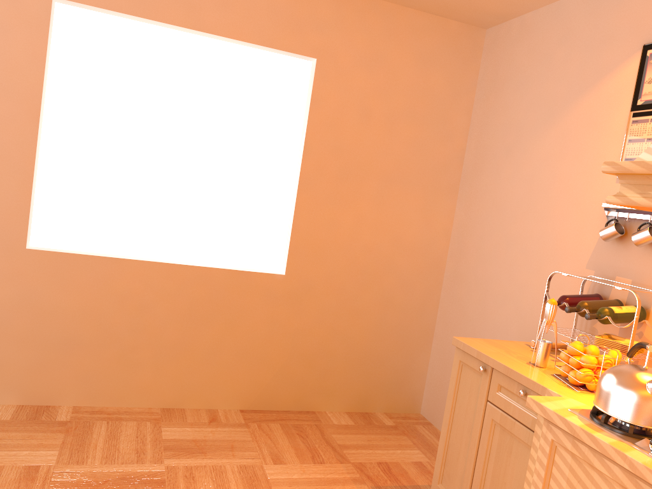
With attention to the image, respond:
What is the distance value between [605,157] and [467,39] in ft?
4.89

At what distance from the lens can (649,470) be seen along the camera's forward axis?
4.72ft

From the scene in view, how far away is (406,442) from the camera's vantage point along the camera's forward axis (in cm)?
350

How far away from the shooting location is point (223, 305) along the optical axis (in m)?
3.50

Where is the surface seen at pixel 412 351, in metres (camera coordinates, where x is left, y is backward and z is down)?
(-0.60, -3.95, 0.75)

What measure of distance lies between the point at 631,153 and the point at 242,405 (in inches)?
103

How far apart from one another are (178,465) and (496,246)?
2164mm

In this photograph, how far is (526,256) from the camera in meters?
3.15

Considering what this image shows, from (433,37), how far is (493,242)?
1400 millimetres

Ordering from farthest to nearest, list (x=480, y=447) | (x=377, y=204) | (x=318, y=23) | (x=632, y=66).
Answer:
(x=377, y=204) > (x=318, y=23) > (x=632, y=66) > (x=480, y=447)

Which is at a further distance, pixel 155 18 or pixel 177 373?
pixel 177 373

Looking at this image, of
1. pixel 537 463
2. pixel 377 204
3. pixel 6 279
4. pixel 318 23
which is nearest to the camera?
pixel 537 463

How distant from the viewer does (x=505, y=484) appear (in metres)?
2.22

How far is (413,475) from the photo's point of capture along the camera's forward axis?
3082mm

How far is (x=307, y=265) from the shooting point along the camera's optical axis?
3.63 meters

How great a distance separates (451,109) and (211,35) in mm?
1626

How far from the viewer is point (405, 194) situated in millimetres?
3780

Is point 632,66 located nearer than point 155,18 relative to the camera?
Yes

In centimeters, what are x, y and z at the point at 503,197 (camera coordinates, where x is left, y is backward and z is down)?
(-107, -342, -29)

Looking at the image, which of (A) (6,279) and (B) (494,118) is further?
(B) (494,118)

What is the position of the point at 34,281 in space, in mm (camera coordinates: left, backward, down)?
(1630, -3152, 208)

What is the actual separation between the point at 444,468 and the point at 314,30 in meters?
2.57

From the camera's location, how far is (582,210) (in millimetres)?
2794
